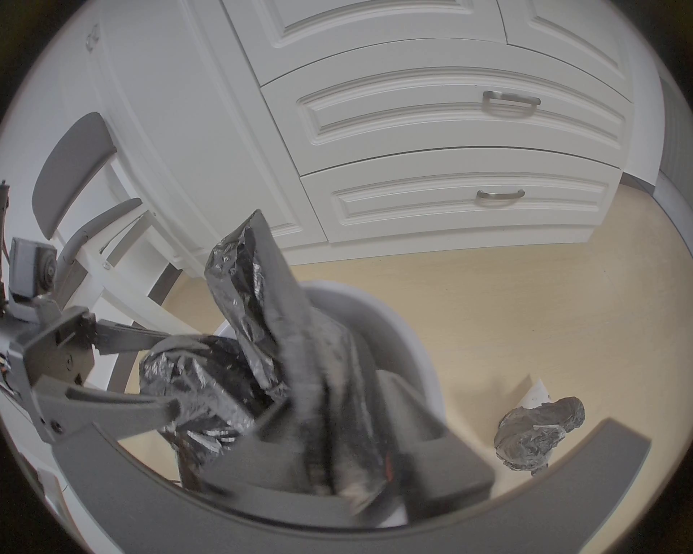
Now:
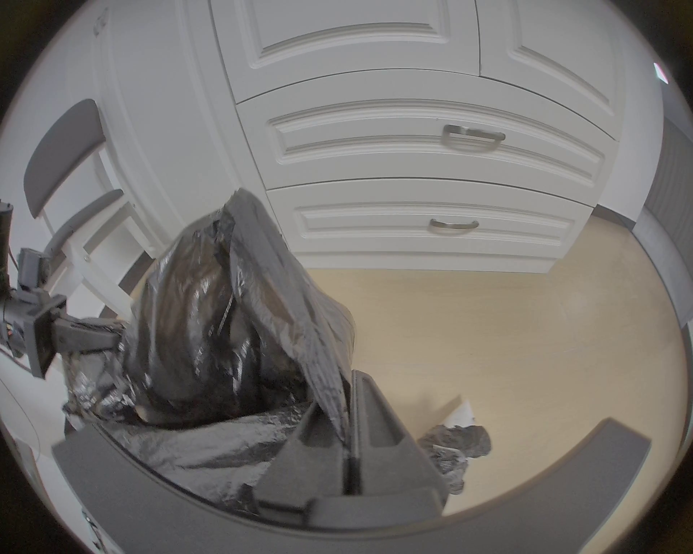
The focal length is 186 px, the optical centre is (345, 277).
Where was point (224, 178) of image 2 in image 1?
[252, 170]
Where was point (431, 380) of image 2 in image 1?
[499, 362]
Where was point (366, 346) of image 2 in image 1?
[425, 334]
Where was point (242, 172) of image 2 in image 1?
[271, 160]
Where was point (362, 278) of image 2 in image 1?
[407, 264]
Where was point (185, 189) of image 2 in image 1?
[208, 189]
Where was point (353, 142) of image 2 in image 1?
[393, 114]
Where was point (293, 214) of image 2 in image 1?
[331, 200]
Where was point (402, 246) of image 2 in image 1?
[448, 224]
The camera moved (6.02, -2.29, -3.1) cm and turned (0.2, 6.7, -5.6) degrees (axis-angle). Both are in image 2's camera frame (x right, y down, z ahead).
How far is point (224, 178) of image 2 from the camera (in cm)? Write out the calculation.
Same point in image 1: (252, 170)
Lens distortion: too large to triangulate
Estimated depth ≈ 34.1 cm
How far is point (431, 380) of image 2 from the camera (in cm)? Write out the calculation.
Same point in image 1: (499, 362)
Lens distortion: too large to triangulate
Estimated depth ≈ 32.0 cm
